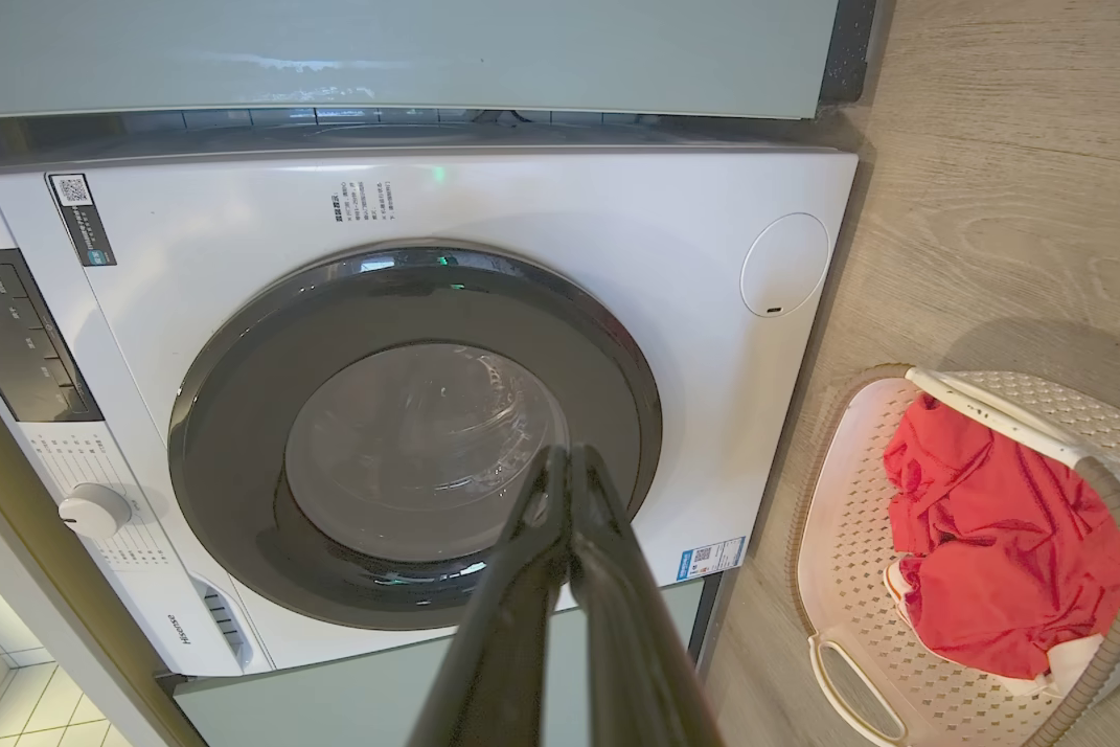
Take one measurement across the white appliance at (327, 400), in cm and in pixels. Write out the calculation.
Actual size ≈ 81.4 cm
Opposite edges: (0, 410), (793, 387)
Size in the image = √((793 − 0)² + (410 − 387)²) = 793 px
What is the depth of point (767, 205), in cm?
51.8
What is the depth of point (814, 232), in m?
0.549
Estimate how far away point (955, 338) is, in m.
0.473
